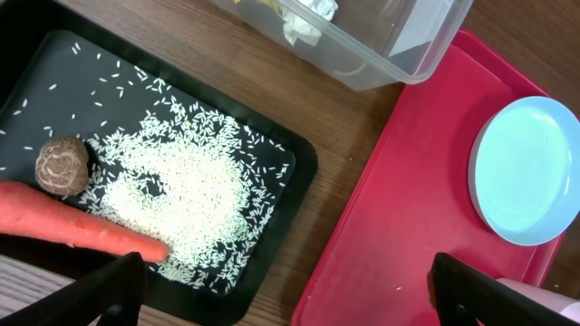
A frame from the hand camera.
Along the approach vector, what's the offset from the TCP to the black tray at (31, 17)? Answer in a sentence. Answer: Moving straight along its axis, the tool tip reaches the level of the black tray at (31, 17) after 187 mm.
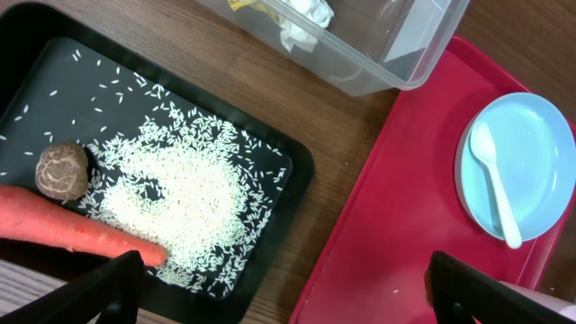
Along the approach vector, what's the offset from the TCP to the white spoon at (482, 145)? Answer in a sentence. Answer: Moving straight along its axis, the tool tip reaches the level of the white spoon at (482, 145) after 261 mm.
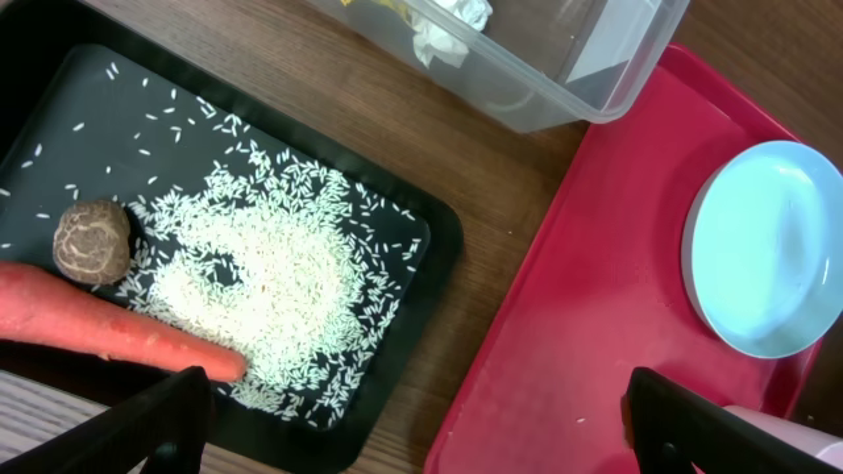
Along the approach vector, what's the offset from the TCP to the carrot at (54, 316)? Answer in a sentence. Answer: Moving straight along its axis, the tool tip reaches the level of the carrot at (54, 316) after 112 mm.
